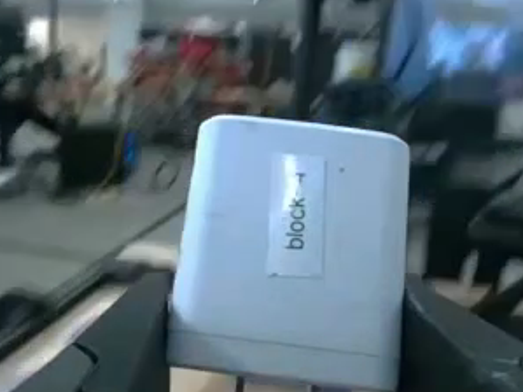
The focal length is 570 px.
How wide is the small white plug-in charger block from the gripper's point of view?
=> 37 mm
